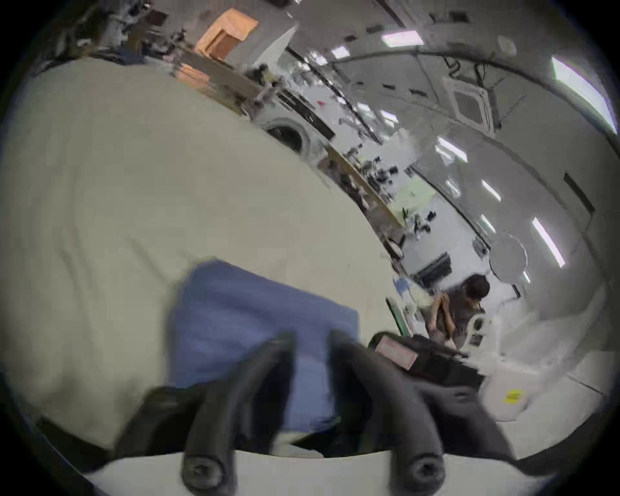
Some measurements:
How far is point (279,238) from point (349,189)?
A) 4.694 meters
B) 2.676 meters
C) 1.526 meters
A) 4.694 meters
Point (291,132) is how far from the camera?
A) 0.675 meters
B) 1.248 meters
B) 1.248 meters
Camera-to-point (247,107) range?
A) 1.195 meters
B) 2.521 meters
A) 1.195 meters
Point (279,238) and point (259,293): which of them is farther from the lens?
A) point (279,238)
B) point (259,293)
A) point (279,238)
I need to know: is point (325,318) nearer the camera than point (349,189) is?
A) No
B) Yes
B) Yes
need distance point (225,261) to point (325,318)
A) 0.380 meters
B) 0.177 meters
B) 0.177 meters
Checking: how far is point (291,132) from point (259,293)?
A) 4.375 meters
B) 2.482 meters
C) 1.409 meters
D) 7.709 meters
C) 1.409 meters
